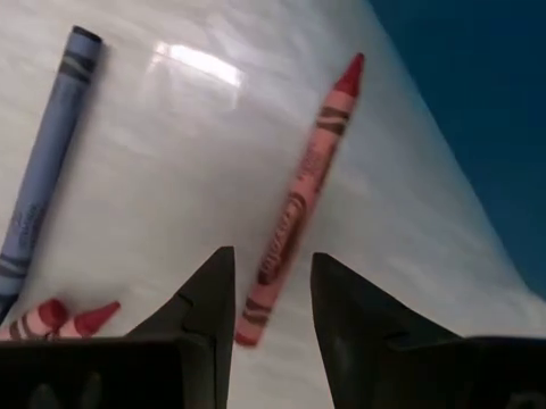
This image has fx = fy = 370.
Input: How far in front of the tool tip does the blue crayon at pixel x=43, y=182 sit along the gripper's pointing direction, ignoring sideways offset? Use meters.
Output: 0.007 meters
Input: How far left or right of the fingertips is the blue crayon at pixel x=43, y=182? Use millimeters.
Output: 68 millimeters left
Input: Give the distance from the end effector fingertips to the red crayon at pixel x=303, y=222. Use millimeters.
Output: 16 millimeters
